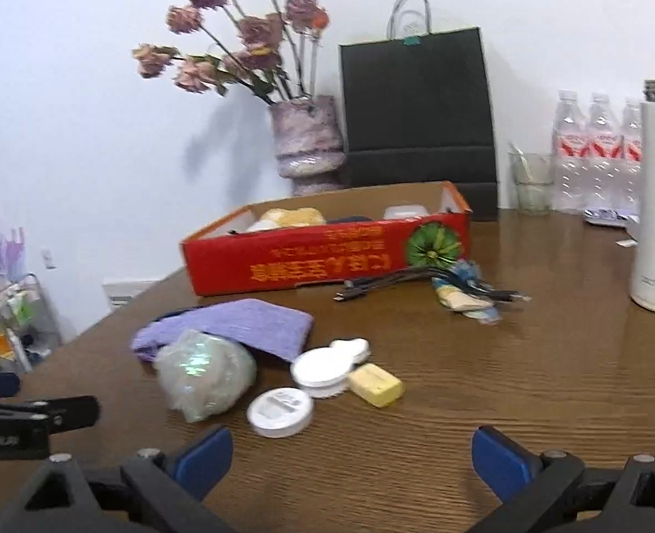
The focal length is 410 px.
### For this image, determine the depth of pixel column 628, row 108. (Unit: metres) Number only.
0.538

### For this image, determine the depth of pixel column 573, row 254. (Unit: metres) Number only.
0.447

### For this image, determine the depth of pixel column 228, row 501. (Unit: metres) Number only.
0.184

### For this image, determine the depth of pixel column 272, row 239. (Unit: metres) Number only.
0.436

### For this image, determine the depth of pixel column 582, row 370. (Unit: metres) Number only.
0.234

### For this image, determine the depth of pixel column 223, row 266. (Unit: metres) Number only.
0.461

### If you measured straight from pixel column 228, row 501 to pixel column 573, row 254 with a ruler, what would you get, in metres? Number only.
0.470

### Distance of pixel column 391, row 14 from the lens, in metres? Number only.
0.671

